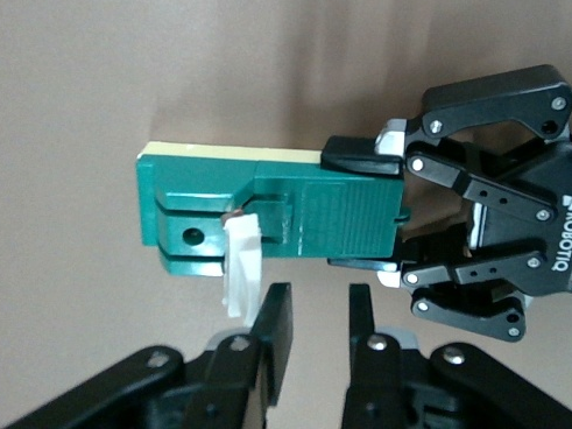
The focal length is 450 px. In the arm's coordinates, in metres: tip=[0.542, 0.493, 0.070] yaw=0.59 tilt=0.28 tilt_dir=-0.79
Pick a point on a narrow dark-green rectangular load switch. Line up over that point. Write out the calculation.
Narrow dark-green rectangular load switch: pixel (316, 212)
Going straight down, the gripper lands at: (318, 239)
Error right in the image ~ -0.001 m
Error up in the image ~ 0.015 m
Image right, in the arm's axes = (cos(yaw), sin(yaw)) = (cos(0.59), sin(0.59)) = (0.831, 0.556)
Image up, in the arm's axes = (-sin(yaw), cos(yaw)) = (-0.556, 0.831)
Move = error right * image right + error up * image up = -0.001 * (0.831, 0.556) + 0.015 * (-0.556, 0.831) = (-0.009, 0.012) m
New position = tip + move = (0.542, 0.493) + (-0.009, 0.012) = (0.533, 0.505) m
Distance to move = sqrt((-0.009)**2 + 0.012**2) = 0.015 m
Already lined up (within 0.02 m)? 0.015 < 0.02, so yes
